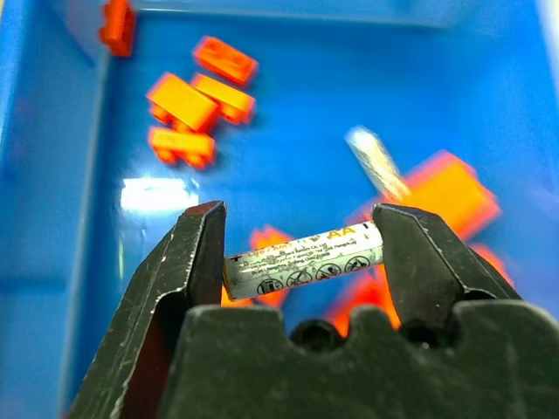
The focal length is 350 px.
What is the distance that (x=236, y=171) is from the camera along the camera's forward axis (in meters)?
0.187

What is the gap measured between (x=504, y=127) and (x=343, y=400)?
0.543ft

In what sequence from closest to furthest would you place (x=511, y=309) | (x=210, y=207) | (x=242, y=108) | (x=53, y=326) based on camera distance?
(x=511, y=309), (x=210, y=207), (x=53, y=326), (x=242, y=108)

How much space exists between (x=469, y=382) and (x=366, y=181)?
151 millimetres

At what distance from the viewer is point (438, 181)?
0.165 metres

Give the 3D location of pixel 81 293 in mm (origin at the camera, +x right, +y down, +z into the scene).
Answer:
(-92, 41, 163)

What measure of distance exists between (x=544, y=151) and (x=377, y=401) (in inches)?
5.90

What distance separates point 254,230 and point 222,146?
51 millimetres

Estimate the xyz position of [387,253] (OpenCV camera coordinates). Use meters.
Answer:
(0.033, 0.013, 0.101)

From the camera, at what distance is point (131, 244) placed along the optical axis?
0.172m

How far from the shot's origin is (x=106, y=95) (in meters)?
0.190

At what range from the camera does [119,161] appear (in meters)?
0.182

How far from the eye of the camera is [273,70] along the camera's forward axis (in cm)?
20.6

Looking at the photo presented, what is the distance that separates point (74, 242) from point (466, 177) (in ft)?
0.633

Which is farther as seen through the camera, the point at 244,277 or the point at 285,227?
the point at 285,227

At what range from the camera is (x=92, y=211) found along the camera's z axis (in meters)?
0.174

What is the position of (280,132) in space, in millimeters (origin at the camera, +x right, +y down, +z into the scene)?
(3, -43, 195)

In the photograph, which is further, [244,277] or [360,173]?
[360,173]

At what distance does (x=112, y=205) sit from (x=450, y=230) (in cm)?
15.8

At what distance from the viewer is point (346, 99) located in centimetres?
20.5

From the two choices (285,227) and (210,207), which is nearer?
(210,207)

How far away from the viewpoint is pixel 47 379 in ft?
0.465

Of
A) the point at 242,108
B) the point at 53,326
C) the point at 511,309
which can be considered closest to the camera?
the point at 511,309
